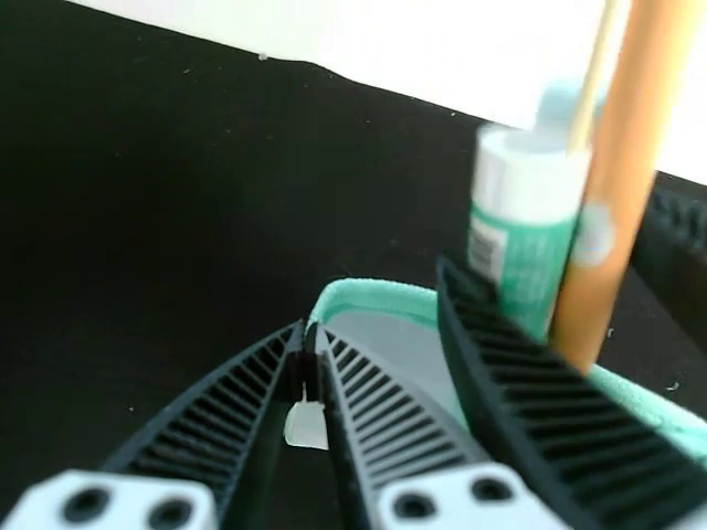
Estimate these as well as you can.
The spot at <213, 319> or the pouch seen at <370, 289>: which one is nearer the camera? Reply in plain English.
In this photo, of the spot at <213, 319> and the pouch seen at <370, 289>, the one closer to the camera is the pouch seen at <370, 289>.
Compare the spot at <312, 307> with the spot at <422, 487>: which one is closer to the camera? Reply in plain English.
Looking at the spot at <312, 307> and the spot at <422, 487>, what sits nearer the lens is the spot at <422, 487>.
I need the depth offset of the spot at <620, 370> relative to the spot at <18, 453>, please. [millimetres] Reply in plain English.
The depth gap between the spot at <18, 453> and the farther spot at <620, 370> is 60 millimeters.
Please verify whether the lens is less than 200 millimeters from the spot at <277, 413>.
yes
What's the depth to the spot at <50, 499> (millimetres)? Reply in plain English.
From the lens, the spot at <50, 499> is about 70 millimeters away.
